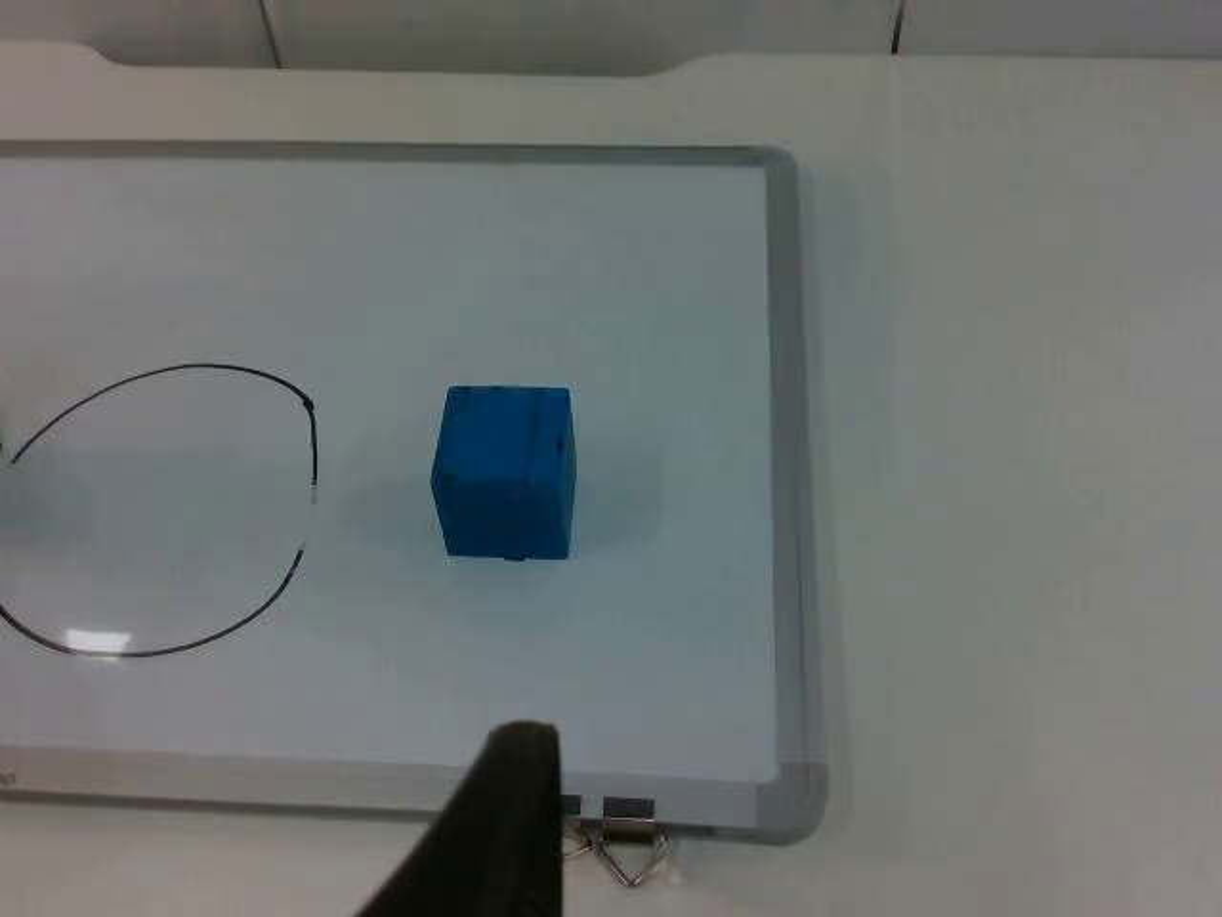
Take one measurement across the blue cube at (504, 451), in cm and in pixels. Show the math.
Real size ≈ 6.9 cm
Opposite edges: (504, 386), (504, 558)
Size in pixels = 558 − 386 = 172 px
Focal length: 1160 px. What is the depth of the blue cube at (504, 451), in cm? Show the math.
Depth = focal length × real size / size in pixels = 1160 × 6.9 / 172 = 46.5 cm
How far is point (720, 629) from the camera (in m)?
0.444
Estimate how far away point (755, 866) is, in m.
0.390
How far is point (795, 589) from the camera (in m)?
0.456
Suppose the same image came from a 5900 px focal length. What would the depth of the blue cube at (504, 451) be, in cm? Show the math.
Depth = focal length × real size / size in pixels = 5900 × 6.9 / 172 = 236.7 cm
